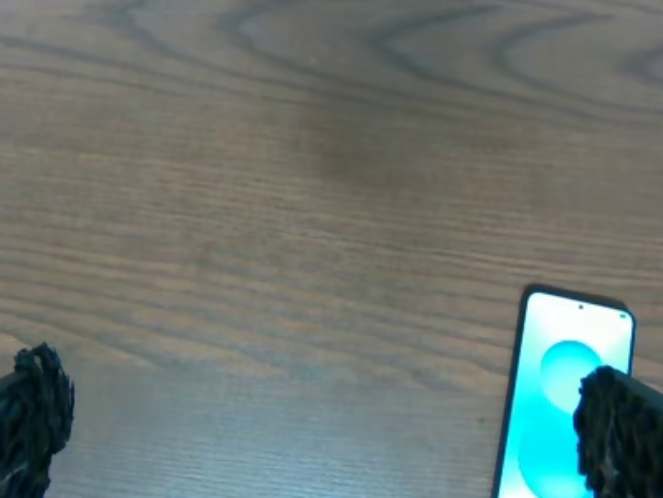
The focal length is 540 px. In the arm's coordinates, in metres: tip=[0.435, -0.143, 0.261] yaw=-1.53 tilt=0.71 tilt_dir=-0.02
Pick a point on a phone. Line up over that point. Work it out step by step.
Phone: pixel (574, 325)
Where the gripper would land: (303, 362)
Error right in the picture ≈ 0.178 m
Error up in the picture ≈ 0.025 m
Picture right, in the arm's axes = (cos(yaw), sin(yaw)) = (cos(-1.53), sin(-1.53)) = (0.041, -0.999)
Picture up, in the arm's axes = (-sin(yaw), cos(yaw)) = (0.999, 0.041)
Move = error right · picture right + error up · picture up = 0.178 · (0.041, -0.999) + 0.025 · (0.999, 0.041) = (0.032, -0.177) m
Goal = tip + move = (0.435, -0.143) + (0.032, -0.177) = (0.467, -0.320) m
Length of the move = √(0.032² + (-0.177)²) = 0.180 m
Lined up before moving (within 0.02 m)? 0.180 ≥ 0.02, so no
